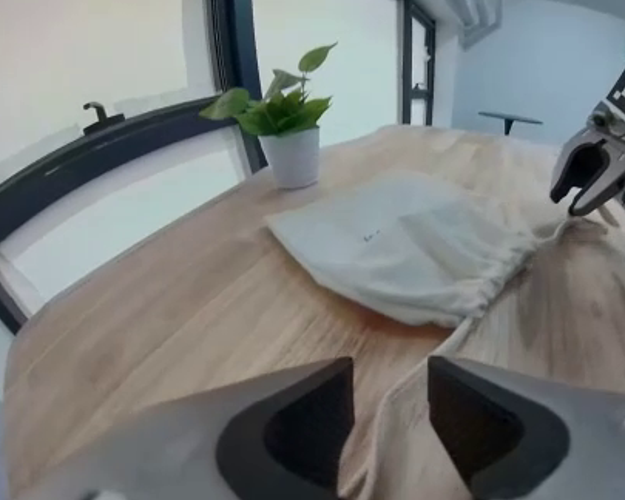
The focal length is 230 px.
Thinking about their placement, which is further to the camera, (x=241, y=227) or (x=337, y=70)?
(x=337, y=70)

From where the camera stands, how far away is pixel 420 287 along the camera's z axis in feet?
0.541

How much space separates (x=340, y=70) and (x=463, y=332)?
1450 mm

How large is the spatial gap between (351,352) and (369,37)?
182.7cm

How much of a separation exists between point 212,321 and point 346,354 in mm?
121

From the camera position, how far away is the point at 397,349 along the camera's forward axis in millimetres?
145

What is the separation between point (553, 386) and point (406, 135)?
0.871 metres

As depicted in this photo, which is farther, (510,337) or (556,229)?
(556,229)

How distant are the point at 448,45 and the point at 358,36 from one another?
65.57 inches

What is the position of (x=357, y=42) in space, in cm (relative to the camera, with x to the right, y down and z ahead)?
(17.9, -126.7, 113.7)

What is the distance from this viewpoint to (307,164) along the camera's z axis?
0.395 m

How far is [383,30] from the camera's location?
4.173ft

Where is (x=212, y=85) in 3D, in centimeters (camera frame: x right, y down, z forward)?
(-37.2, -54.0, 71.7)

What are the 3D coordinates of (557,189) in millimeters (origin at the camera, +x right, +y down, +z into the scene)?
(303, -81, 184)

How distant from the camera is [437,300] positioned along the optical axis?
0.150 metres

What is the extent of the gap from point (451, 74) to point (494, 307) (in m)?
3.032

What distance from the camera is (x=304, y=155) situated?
380mm

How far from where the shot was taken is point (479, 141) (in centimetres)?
60.0

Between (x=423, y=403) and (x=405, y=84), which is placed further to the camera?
(x=405, y=84)

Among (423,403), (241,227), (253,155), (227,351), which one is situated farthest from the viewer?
(253,155)

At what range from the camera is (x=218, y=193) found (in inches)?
34.02

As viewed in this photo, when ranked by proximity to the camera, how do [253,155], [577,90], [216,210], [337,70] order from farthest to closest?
[577,90] > [337,70] > [253,155] > [216,210]

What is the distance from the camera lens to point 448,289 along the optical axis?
0.514 ft
